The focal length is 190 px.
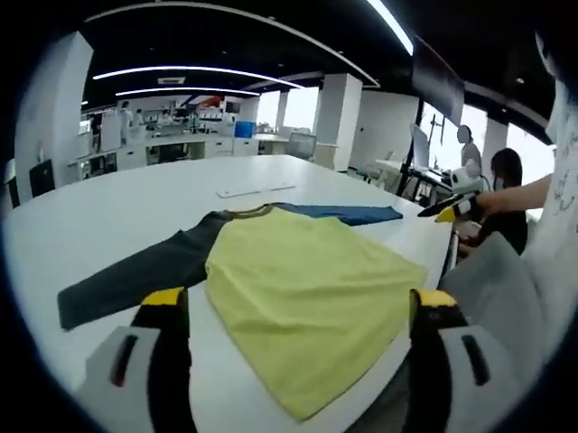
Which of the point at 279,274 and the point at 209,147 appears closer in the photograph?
the point at 279,274

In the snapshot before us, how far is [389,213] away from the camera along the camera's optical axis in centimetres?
61.4

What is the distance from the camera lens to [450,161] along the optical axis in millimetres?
3096

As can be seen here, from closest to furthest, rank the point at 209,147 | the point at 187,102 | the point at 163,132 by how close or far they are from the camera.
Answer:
the point at 209,147, the point at 163,132, the point at 187,102

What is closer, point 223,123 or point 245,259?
point 245,259

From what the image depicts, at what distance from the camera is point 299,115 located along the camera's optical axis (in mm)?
5589

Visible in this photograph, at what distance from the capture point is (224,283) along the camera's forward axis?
25.2 cm

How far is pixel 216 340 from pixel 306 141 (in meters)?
2.986

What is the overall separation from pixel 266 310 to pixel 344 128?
4750 mm

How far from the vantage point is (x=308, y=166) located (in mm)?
1130

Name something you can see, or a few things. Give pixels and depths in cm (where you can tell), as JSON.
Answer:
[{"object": "smooth white table", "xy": [116, 216]}, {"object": "shirt", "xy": [306, 288], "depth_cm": 27.7}]

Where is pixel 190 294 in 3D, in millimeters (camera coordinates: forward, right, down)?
(225, -155, 119)

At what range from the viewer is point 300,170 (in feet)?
3.290

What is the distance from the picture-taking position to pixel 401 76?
3.141 meters

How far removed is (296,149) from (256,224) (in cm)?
269.5

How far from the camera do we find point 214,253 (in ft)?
1.011

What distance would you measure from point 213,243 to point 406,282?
0.378 metres

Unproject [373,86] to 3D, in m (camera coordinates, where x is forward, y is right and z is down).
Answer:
(4.183, 2.129, -3.536)
